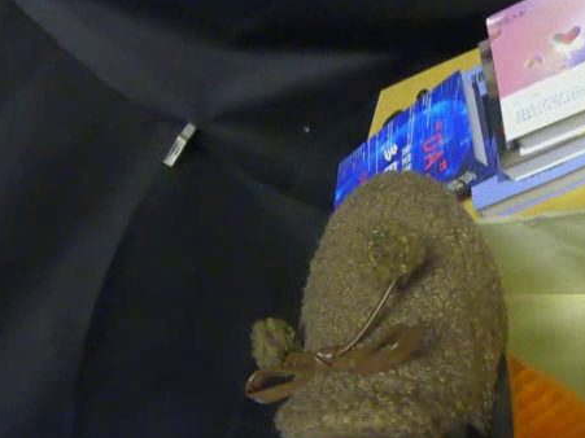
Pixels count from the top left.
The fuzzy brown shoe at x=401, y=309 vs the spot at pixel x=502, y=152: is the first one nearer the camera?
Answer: yes
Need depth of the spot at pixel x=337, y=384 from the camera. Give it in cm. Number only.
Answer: 11.4
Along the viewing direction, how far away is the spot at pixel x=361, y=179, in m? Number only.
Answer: 0.585
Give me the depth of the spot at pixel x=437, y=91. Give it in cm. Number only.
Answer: 52.5
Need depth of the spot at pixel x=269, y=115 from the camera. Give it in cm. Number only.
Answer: 93.5
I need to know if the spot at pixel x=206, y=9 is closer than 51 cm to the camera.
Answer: no
